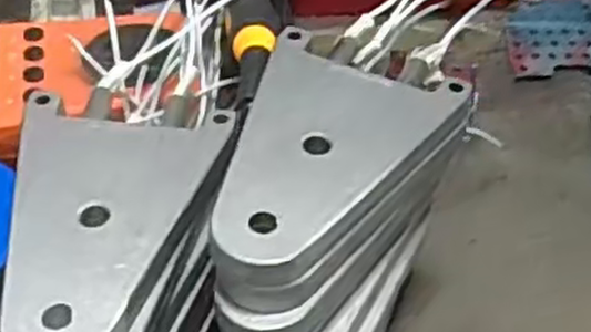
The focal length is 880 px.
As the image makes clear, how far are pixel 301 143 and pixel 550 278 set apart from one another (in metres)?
0.163

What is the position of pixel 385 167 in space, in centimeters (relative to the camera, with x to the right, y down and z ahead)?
(2.7, 0.0, 26.4)

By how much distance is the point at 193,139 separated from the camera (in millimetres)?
290

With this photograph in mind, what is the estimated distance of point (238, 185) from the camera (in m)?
0.255

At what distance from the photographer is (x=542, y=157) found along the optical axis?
0.427 metres

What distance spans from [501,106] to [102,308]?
276mm

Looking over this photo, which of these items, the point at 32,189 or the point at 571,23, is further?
the point at 571,23

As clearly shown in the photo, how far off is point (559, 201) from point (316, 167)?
0.188 m

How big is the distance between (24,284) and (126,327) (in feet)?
0.098

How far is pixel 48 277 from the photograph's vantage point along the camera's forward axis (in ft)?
0.803

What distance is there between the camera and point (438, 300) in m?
0.371

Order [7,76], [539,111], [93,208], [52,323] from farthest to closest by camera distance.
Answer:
[539,111], [7,76], [93,208], [52,323]

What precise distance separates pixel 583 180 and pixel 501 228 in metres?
0.053

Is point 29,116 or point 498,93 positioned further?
point 498,93

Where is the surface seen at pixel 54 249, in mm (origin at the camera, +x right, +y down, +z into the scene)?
(-68, 24, 251)

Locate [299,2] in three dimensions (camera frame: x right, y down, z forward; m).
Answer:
(0.003, -0.092, 0.489)

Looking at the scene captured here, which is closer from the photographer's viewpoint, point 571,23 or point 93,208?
point 93,208

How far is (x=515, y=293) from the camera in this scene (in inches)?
14.62

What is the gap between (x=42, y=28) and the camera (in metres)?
0.377

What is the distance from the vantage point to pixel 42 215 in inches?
10.23

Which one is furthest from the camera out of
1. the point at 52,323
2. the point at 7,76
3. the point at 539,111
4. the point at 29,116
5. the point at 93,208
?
the point at 539,111

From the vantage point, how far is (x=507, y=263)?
15.09 inches

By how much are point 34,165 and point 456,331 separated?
18.3cm
